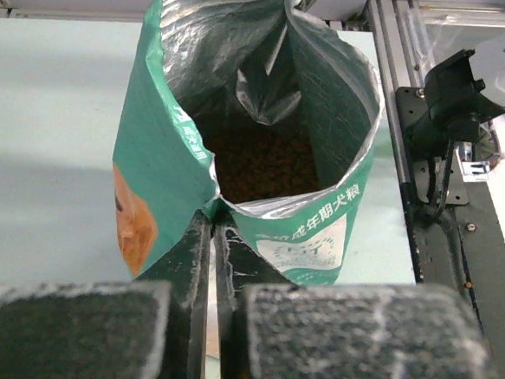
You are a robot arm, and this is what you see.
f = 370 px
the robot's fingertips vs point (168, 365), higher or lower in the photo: higher
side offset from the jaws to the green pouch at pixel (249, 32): 2.0 centimetres right
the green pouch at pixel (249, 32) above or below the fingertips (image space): above
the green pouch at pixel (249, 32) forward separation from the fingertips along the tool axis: 11.8 centimetres
